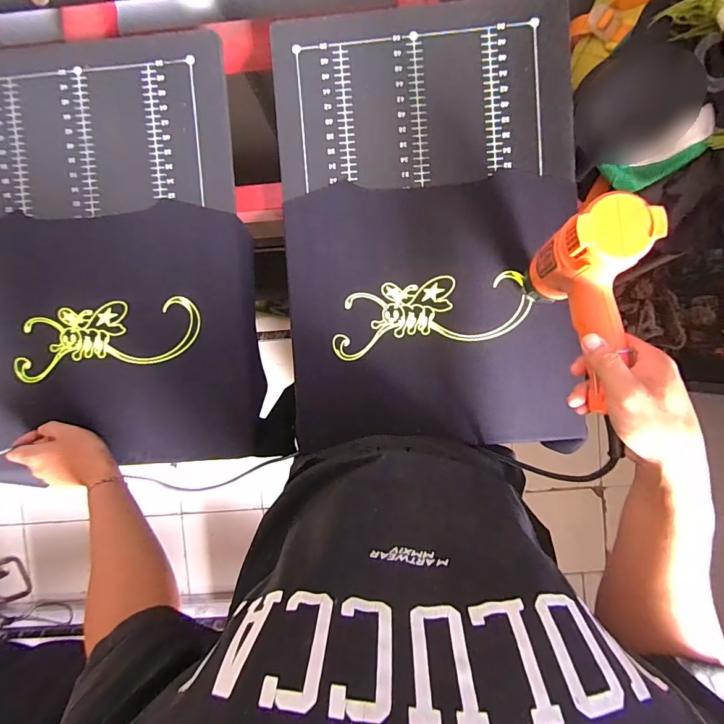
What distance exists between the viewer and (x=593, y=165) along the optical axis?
1.957 ft

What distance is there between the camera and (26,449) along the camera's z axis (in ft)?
1.84

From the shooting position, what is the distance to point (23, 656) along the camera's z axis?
1.09 m

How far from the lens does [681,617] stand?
0.34 metres

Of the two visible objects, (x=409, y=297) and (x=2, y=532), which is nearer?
(x=409, y=297)

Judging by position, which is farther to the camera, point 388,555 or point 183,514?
point 183,514

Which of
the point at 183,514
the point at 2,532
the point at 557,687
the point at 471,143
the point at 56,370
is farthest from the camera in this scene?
the point at 2,532

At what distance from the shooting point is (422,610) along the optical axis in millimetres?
267

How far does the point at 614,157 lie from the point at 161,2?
725mm

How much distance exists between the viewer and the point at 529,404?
1.878 feet

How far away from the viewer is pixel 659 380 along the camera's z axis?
326 millimetres

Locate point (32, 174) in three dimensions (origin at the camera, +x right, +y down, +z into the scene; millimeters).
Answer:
(-484, -275, 597)

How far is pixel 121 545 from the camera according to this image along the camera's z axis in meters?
0.49

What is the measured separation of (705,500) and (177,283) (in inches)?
25.33

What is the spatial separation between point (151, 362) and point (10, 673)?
1.12 metres

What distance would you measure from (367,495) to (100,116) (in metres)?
0.65

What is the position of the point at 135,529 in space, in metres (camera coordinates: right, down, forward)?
(-0.282, 0.209, 0.506)

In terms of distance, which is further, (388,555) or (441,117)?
(441,117)

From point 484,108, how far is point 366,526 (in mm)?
549

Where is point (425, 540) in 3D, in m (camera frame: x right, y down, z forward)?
(0.053, 0.148, 0.336)

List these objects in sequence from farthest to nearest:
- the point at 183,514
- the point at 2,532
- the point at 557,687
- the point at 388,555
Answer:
the point at 2,532
the point at 183,514
the point at 388,555
the point at 557,687

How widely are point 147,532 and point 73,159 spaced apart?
53.0cm

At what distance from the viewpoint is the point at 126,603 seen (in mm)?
434
